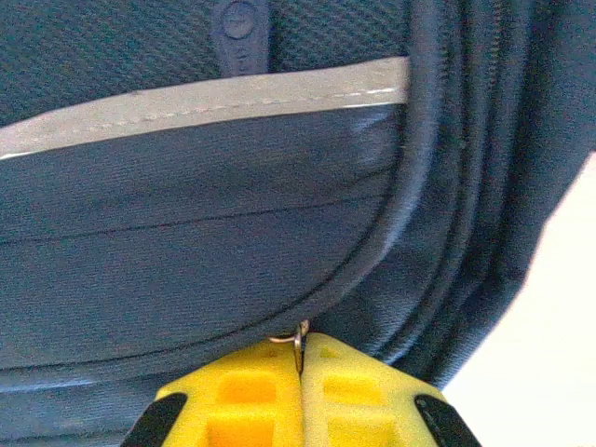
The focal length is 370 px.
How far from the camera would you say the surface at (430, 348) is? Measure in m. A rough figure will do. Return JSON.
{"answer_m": 0.10}
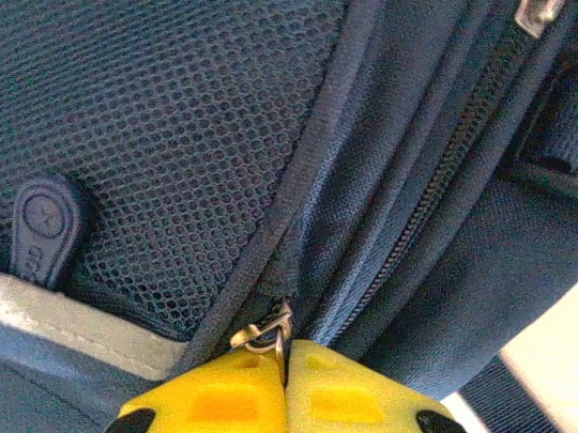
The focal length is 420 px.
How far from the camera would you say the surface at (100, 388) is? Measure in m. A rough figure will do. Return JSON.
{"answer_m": 0.09}
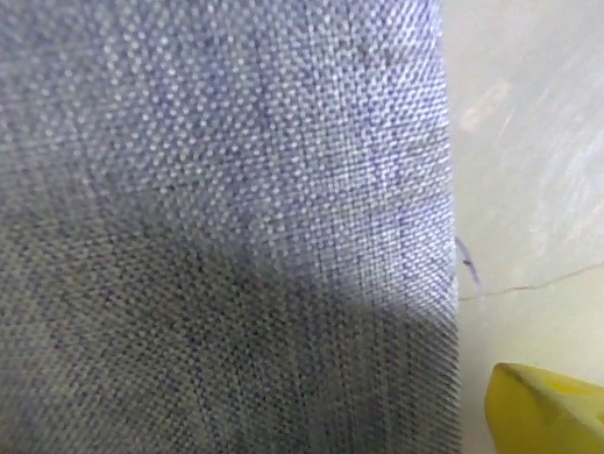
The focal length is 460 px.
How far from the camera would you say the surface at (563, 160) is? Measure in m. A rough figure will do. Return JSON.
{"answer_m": 0.08}
